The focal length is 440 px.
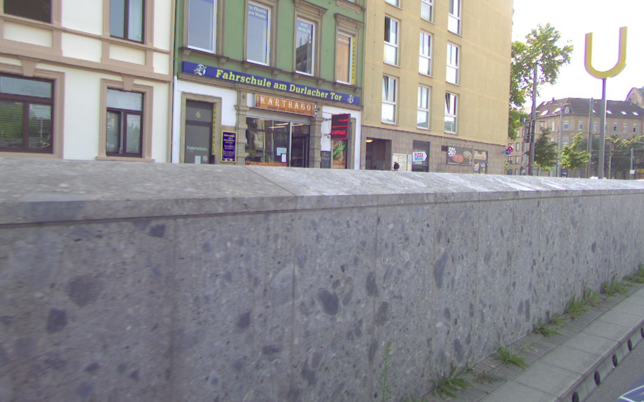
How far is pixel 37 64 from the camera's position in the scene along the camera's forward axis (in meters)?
10.5

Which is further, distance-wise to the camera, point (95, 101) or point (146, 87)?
point (146, 87)

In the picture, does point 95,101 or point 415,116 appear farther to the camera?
point 415,116

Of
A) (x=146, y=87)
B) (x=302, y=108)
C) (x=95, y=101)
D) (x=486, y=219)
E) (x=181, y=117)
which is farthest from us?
(x=302, y=108)

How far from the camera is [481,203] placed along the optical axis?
3.31m

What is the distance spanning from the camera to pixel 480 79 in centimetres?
2750

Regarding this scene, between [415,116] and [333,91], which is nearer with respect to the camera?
[333,91]

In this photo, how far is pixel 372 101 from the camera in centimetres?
2008

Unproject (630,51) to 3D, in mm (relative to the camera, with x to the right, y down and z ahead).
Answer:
(6340, -3001, 9721)

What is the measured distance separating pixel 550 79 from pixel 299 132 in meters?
40.6

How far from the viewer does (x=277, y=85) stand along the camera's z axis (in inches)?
634

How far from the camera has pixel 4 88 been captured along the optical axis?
10.2m

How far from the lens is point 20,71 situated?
10.2 metres

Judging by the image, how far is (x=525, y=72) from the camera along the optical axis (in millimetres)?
44852

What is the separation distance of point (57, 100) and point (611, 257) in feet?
39.5

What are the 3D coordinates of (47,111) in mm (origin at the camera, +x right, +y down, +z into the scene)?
(-7198, -2255, 10857)

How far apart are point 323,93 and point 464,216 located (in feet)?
50.2

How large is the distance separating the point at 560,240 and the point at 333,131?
45.9 feet

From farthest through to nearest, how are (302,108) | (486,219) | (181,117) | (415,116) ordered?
1. (415,116)
2. (302,108)
3. (181,117)
4. (486,219)

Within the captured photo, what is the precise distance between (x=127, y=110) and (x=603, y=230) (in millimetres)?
11635

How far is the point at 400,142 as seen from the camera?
2209cm

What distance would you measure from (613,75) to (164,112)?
37.4 feet

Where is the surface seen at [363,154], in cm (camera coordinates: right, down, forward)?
(182, -203, 2006)
